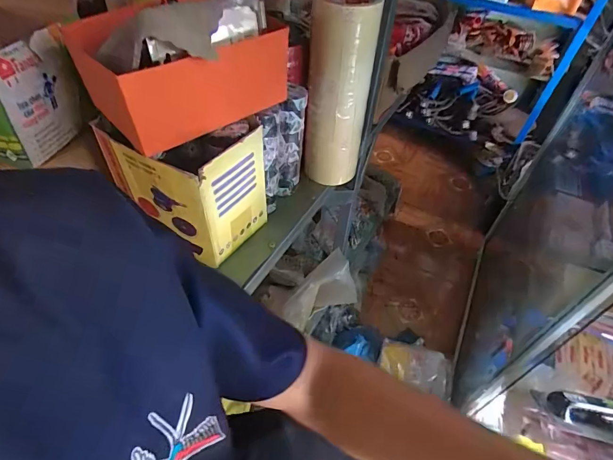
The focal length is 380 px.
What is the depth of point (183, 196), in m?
0.460
